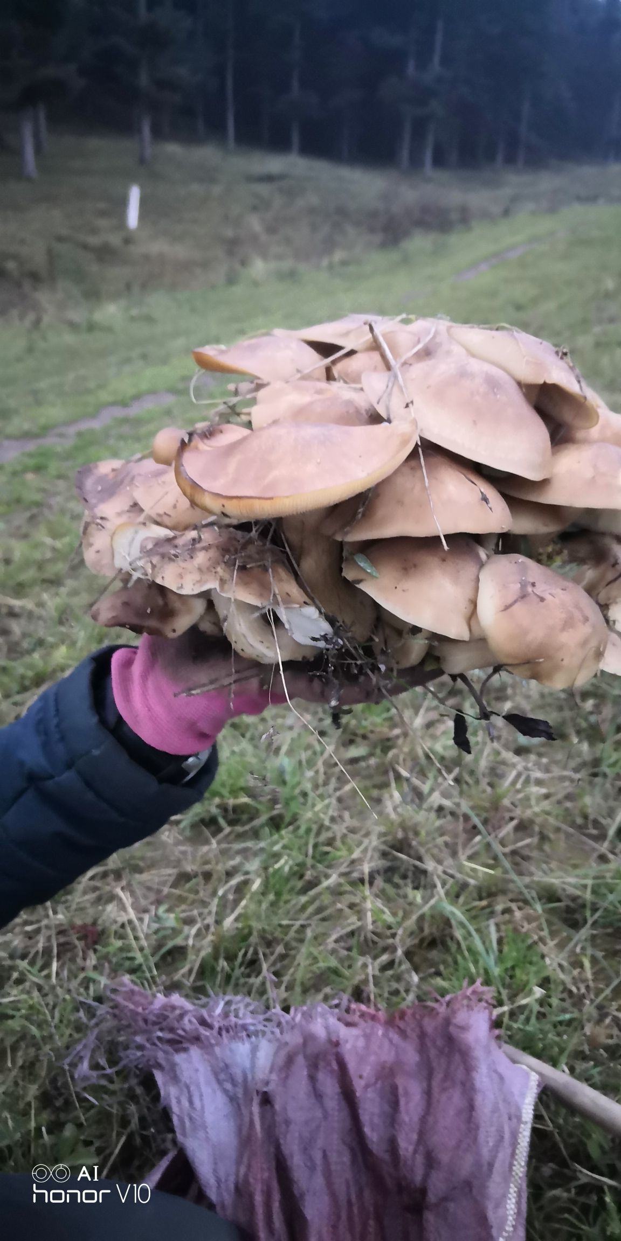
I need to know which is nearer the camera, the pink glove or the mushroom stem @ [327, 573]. The mushroom stem
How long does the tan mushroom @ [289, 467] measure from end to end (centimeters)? Roughly 8.9 cm
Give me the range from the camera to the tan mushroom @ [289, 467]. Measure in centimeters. Roughly 28.4 cm
